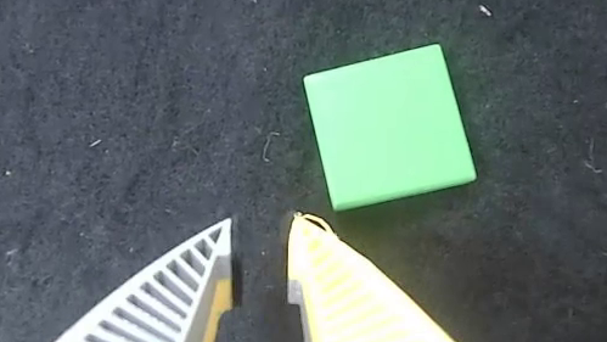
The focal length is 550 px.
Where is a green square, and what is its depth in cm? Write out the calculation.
Location: (388, 124)
Edge pixels: (318, 145), (459, 111)
Size in pixels = sqrt((459 - 318)^2 + (145 - 111)^2) = 145 px
Physical size ≈ 3.5 cm
Distance = focal length * physical size / size in pixels = 550 * 3.5 / 145 = 13.3 cm
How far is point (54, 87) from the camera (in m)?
0.16
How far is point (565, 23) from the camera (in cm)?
14.2
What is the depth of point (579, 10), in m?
0.14
